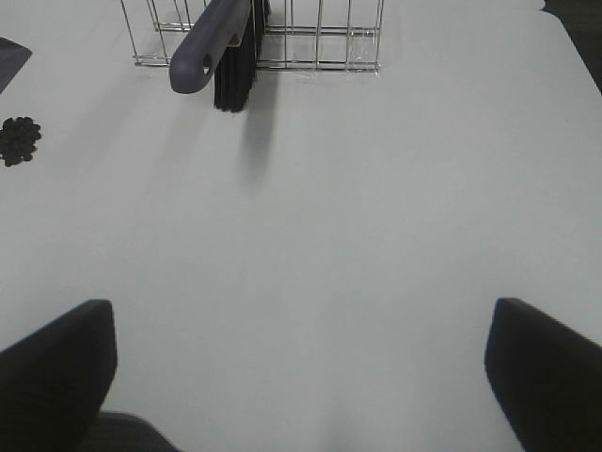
lateral offset of the brush @ (212, 42) from the gripper fingers?
(A) left: 63 mm
(B) right: 63 mm
Answer:
A
Find how much the brush @ (212, 42) is above or below the end effector axis, per the wrist camera.
(A) down: 62 mm
(B) up: 62 mm
Answer:
B
